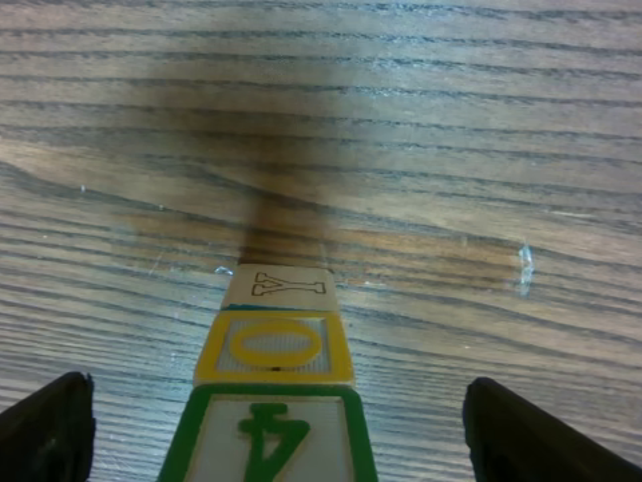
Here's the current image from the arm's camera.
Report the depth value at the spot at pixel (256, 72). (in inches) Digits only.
5
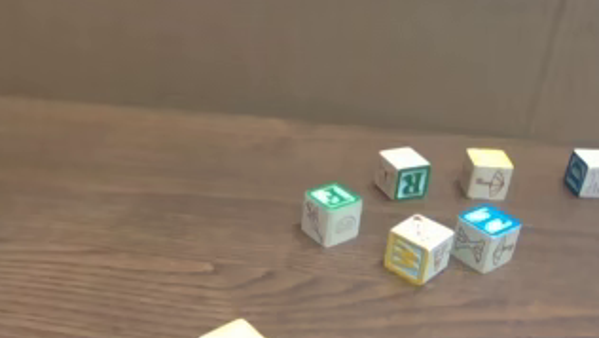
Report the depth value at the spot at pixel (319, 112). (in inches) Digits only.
25
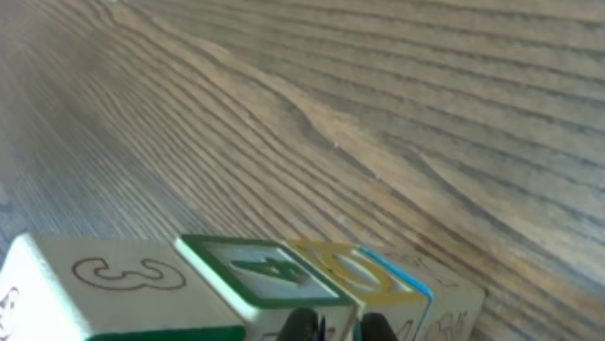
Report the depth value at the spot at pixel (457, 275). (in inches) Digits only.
7
